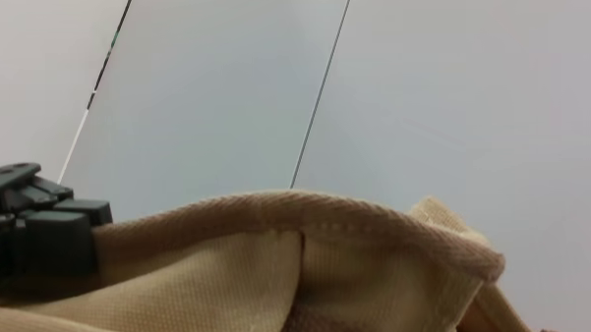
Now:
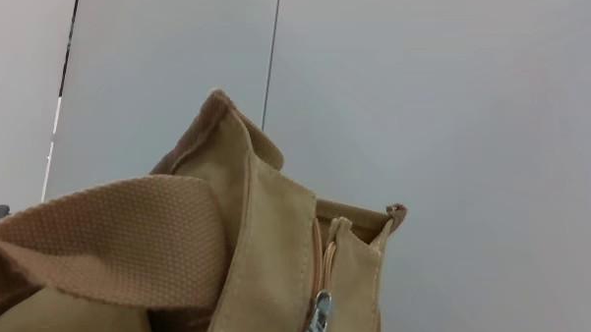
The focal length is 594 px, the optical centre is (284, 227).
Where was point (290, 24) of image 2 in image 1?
[340, 74]
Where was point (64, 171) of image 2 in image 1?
[79, 177]
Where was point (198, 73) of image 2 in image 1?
[237, 105]
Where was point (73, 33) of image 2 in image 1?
[115, 43]
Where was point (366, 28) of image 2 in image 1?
[417, 92]
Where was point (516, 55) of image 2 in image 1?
[570, 145]
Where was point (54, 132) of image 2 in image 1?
[76, 137]
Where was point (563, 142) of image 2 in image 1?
out of view
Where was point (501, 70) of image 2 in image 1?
[552, 156]
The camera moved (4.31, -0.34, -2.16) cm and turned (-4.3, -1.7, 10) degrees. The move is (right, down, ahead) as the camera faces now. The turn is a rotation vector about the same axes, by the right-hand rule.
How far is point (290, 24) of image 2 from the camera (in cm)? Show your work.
In image 1: (340, 74)
Lens distortion: small
Corrected for the turn = (340, 74) rotated by (4.3, 1.7, -10) degrees = (327, 16)
Parallax in x = 327 − 290 = 37 px
Pixels from centre = 327 − 284 = 43 px
Depth = (focal length × move right − pixels from centre × move ahead) / parallax = (594 × 4.31 − 43 × (-2.16)) / 37 = (2560.14 − (-92.88)) / 37 = 2653.02 / 37 = 71.7 cm
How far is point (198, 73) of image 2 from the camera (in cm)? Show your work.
In image 1: (237, 105)
Lens distortion: small
Corrected for the turn = (237, 105) rotated by (4.3, 1.7, -10) degrees = (229, 67)
Parallax in x = 229 − 198 = 31 px
Pixels from centre = 229 − 284 = -55 px
Depth = (focal length × move right − pixels from centre × move ahead) / parallax = (594 × 4.31 − (-55) × (-2.16)) / 31 = (2560.14 − 118.8) / 31 = 2441.34 / 31 = 78.8 cm
